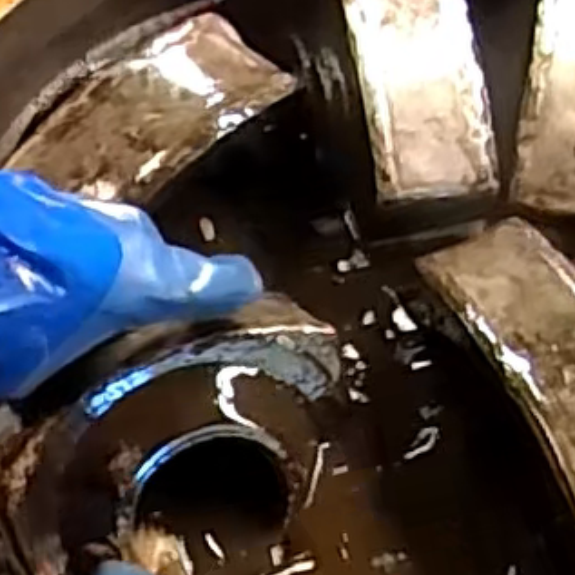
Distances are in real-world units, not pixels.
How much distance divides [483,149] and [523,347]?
0.336 ft

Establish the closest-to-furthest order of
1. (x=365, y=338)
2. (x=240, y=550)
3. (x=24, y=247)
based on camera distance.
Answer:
(x=24, y=247) < (x=240, y=550) < (x=365, y=338)

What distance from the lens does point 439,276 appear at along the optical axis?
18.80 inches

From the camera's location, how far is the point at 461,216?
0.517m

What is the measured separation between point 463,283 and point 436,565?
0.408 feet

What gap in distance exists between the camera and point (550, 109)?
512 mm

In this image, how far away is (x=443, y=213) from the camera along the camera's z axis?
20.45 inches

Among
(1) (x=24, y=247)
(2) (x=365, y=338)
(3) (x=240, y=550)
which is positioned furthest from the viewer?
(2) (x=365, y=338)

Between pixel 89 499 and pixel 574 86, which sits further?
pixel 574 86

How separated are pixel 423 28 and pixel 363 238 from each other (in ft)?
0.336

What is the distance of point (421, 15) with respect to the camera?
1.683 ft

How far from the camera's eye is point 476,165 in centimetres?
50.3

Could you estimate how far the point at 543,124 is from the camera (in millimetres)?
511

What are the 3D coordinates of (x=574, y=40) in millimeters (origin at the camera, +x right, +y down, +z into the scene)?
(136, -117, 521)

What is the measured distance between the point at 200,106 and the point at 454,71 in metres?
0.121

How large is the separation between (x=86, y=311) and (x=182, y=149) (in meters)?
0.116

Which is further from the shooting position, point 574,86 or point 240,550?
point 574,86

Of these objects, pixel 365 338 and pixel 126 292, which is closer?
pixel 126 292

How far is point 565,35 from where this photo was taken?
20.52 inches

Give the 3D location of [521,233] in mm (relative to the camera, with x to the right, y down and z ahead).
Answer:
(107, -25, 494)

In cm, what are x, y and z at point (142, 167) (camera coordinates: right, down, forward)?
(-6.4, -5.2, 46.2)

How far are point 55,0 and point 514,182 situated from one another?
0.236m

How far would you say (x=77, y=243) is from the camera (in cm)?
36.6
